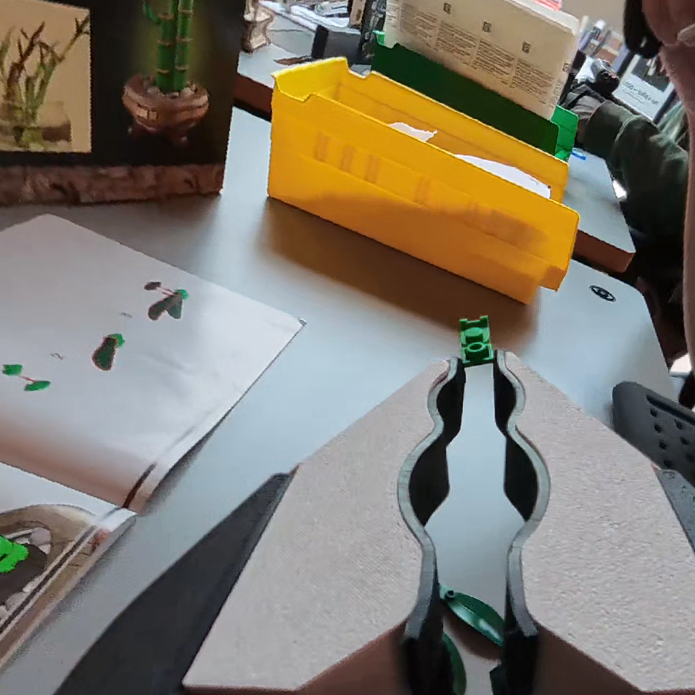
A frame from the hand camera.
Depth of the spot at (497, 289) minus depth of the spot at (607, 548)?
(1) 96.2 cm
(2) 49.0 cm
2
The spot at (331, 347) or the spot at (296, 22): which one is nearer the camera?
(1) the spot at (296, 22)
(2) the spot at (331, 347)
2
So how far away from us is the spot at (224, 264) in this picture?
(1) 70.9 cm
(2) 46.1 cm
2
How far is the spot at (497, 289) from the spot at (607, 548)?
(1) 51.0 cm
(2) 129.5 cm
(3) 81.3 cm
1
camera to the spot at (60, 593) distance pls
(1) 22.5 cm
(2) 12.4 cm
1
What's the depth to the spot at (656, 72)?
(1) 224.6 cm
(2) 141.9 cm
2
